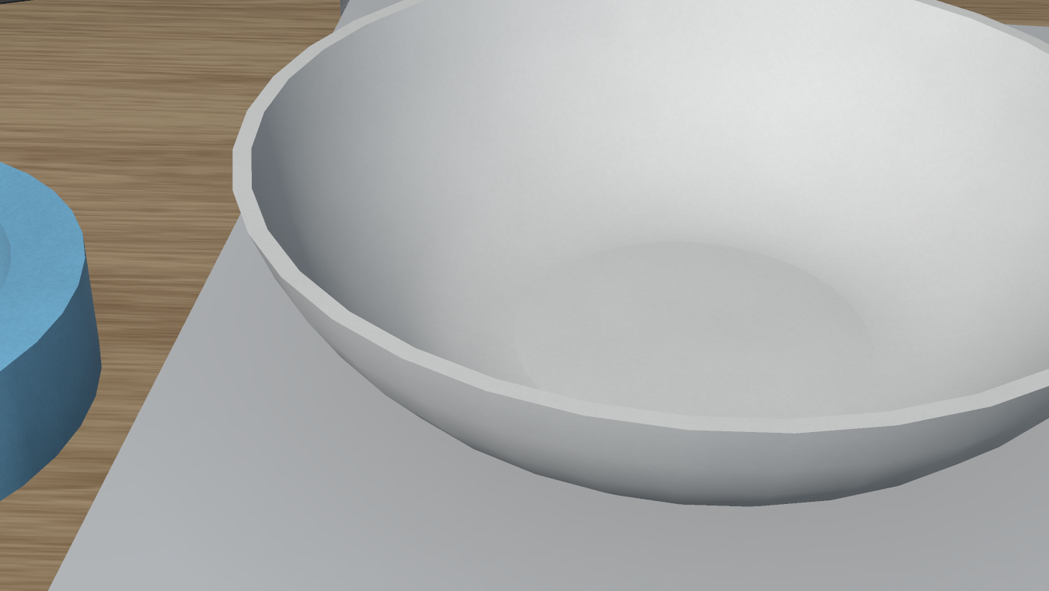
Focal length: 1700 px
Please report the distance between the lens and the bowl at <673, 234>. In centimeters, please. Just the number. 33.2
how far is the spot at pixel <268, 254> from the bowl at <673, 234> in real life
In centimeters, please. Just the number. 10.5
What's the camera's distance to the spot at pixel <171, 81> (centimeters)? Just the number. 41.7
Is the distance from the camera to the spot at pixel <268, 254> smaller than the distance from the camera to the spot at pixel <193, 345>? yes
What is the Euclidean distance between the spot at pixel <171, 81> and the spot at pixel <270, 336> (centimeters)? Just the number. 13.0
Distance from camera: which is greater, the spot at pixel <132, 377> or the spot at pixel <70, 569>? spot at pixel <132, 377>
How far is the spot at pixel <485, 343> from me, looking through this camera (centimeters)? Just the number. 29.9
